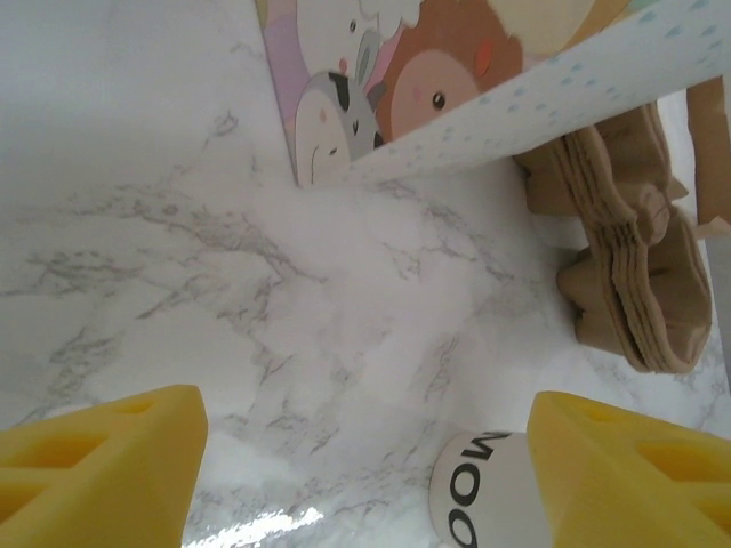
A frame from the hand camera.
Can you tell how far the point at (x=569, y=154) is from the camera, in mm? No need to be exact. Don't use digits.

Two hundred sixty-three millimetres.

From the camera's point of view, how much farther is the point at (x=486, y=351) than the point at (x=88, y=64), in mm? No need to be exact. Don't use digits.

One hundred fifteen millimetres.

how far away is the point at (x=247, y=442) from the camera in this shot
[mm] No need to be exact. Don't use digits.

One hundred seventy-three millimetres.

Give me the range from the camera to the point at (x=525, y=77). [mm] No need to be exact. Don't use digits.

One hundred eighteen millimetres.

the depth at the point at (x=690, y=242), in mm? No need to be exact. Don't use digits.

Three hundred twenty-two millimetres.

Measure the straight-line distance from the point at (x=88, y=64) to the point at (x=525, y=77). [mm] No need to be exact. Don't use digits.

One hundred forty-six millimetres.

